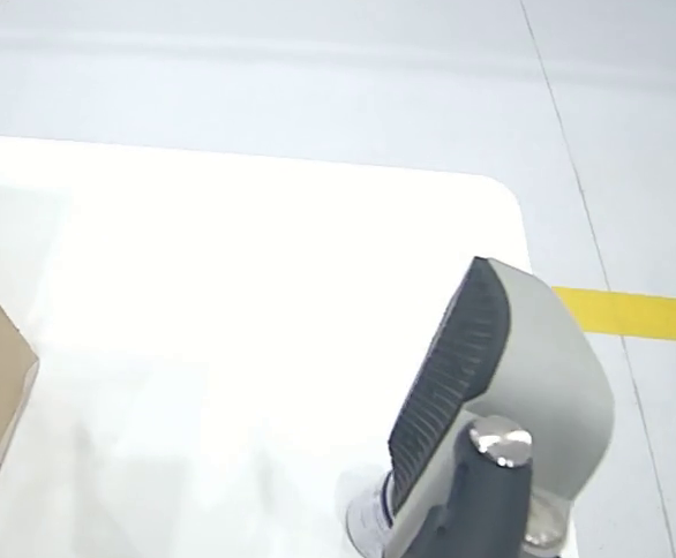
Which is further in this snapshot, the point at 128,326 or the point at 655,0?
the point at 655,0

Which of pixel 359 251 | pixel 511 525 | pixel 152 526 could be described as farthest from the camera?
pixel 359 251

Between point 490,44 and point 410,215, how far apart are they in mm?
1309

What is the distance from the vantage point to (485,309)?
3.90 inches

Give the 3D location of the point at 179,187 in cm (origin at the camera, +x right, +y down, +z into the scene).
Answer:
(-12.6, -6.8, 43.1)

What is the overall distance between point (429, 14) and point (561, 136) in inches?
20.45

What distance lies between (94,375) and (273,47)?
1.28 meters

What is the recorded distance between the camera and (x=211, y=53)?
4.604 feet

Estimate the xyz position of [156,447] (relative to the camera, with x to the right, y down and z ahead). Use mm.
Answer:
(-114, 111, 346)

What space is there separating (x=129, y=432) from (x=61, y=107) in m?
1.15

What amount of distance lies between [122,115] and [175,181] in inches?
37.32

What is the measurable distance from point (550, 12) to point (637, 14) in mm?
261

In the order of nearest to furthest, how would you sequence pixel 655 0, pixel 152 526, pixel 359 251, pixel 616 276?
pixel 152 526, pixel 359 251, pixel 616 276, pixel 655 0

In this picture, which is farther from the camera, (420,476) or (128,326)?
(128,326)

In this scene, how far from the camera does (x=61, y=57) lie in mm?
1318

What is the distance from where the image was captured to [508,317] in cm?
9.4

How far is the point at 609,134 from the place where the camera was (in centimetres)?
145.6

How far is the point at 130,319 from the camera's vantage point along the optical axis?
377 mm

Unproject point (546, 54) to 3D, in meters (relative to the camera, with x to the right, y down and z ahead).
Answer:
(0.550, -0.588, 1.587)

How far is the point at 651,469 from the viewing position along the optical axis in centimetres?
103.9

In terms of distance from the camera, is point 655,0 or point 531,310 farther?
point 655,0

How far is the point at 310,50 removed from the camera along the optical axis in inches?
57.78

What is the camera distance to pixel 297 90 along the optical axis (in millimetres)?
1375
